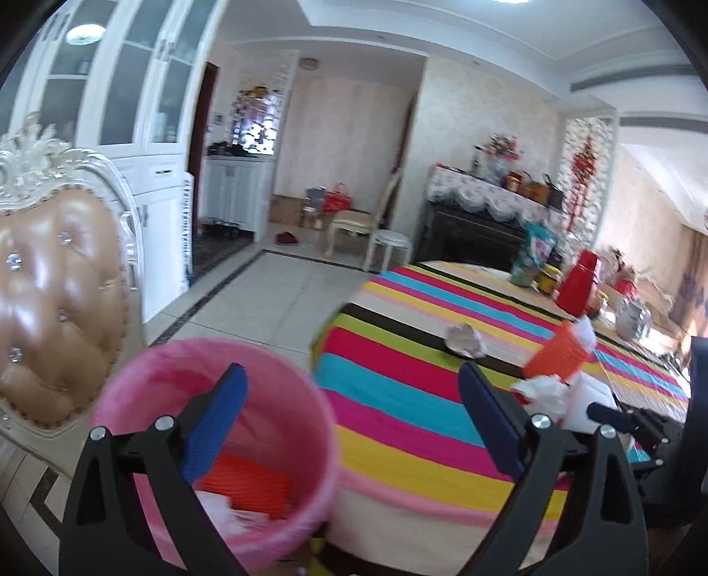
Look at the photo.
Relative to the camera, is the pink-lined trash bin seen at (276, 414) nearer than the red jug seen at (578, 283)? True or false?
True.
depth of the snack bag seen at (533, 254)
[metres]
About 0.813 metres.
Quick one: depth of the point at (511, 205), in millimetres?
About 2266 millimetres.
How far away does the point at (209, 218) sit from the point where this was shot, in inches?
About 116.6 inches.
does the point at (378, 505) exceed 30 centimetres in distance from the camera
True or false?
False.
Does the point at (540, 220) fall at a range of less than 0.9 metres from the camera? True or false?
False.
